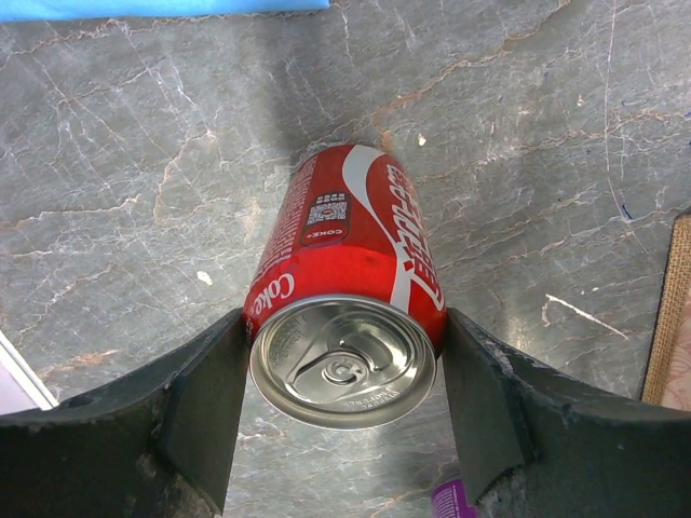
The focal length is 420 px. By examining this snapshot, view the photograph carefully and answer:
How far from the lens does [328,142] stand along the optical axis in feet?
0.658

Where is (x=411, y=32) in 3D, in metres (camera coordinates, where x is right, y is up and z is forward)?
(0.025, 0.094, 0.175)

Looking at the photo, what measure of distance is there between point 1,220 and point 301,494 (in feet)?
1.000

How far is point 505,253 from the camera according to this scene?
0.759 ft

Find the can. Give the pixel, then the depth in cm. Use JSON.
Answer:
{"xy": [351, 260], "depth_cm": 11.5}

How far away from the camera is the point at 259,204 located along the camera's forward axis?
21.8 cm

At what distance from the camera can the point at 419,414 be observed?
0.305 metres

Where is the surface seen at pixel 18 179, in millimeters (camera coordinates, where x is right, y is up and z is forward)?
(-171, 40, 213)

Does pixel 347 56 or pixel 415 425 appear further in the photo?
pixel 415 425

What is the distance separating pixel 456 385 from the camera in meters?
0.122

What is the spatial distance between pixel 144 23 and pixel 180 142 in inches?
2.01

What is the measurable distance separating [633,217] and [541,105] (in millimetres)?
83

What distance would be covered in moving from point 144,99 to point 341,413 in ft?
0.536

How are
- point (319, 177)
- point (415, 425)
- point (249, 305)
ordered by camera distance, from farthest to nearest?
point (415, 425), point (319, 177), point (249, 305)

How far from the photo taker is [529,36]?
0.573 feet

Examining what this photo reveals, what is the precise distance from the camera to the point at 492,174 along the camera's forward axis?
0.680 feet

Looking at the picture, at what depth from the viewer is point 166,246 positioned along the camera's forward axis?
9.17 inches
